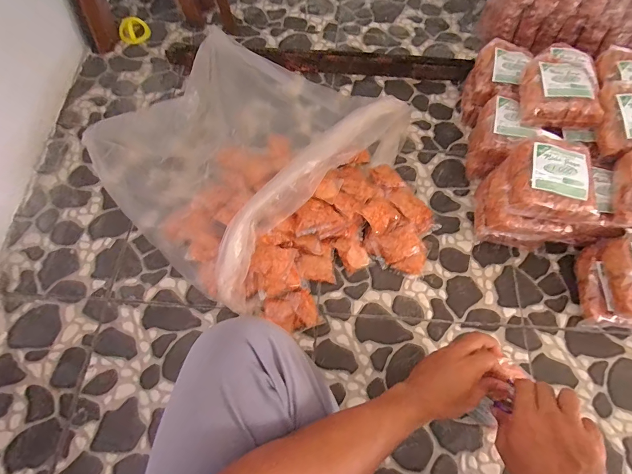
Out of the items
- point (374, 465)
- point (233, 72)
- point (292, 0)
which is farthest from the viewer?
point (292, 0)

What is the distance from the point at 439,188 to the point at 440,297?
0.253 metres

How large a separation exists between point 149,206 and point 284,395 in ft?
1.690

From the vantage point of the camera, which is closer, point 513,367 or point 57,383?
point 513,367

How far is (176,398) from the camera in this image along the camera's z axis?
0.400 m

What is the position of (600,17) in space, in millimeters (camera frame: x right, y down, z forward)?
(698, -538, 827)

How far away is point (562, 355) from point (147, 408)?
2.459ft

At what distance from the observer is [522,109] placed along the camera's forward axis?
26.70 inches

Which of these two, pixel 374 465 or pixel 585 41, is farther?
pixel 585 41

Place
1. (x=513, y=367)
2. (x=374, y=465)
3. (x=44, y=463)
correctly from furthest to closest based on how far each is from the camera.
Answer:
(x=44, y=463)
(x=513, y=367)
(x=374, y=465)

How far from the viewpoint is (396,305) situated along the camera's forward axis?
671 millimetres

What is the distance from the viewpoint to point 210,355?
0.391m

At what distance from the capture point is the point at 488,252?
2.349 feet

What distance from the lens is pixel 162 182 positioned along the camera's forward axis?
73.0 cm

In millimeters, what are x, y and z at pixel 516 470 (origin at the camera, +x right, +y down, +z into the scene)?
(225, 262, 380)

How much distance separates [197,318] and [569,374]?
695 millimetres

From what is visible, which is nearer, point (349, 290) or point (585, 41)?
point (349, 290)

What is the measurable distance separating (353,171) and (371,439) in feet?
1.750

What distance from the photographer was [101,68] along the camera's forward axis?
0.883 metres

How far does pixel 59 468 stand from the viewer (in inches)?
21.40

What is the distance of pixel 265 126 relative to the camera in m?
0.809

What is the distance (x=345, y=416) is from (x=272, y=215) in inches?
13.99

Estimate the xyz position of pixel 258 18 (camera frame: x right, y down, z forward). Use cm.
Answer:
(-16.4, -62.5, 98.0)
